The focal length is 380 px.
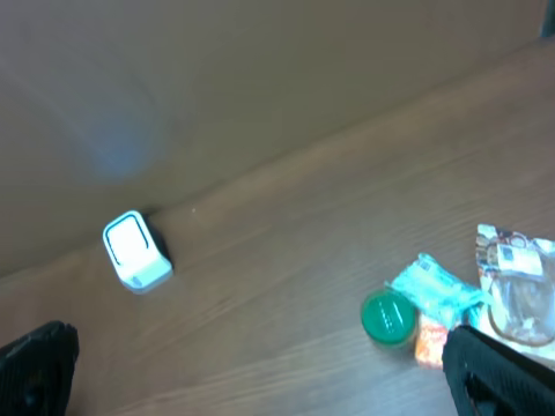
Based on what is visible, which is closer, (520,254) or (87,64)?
(520,254)

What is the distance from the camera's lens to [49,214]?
2.510 ft

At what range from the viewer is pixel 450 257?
0.564m

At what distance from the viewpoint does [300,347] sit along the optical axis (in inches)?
22.57

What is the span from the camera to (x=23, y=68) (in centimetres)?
51.9

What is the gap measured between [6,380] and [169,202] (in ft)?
2.558

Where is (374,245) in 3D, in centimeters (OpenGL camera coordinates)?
(15.7, -6.1, -61.6)

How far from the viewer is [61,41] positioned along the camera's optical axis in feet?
1.648

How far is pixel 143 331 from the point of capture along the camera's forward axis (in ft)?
2.250

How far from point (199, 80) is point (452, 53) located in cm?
45.7

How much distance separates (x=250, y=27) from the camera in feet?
1.815

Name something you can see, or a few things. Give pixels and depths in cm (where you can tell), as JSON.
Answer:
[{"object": "teal packet", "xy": [434, 287], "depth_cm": 51.7}, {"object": "clear-fronted brown pouch", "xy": [540, 294]}, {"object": "green-lidded jar", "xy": [387, 318], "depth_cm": 47.0}]

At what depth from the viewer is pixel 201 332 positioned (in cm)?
64.4

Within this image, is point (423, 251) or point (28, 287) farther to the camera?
point (28, 287)

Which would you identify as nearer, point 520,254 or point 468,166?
point 520,254

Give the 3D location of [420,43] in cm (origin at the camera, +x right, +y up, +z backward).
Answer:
(24.6, 28.4, -64.7)

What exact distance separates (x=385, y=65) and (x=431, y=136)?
153 millimetres

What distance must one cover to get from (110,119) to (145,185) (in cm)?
17.8
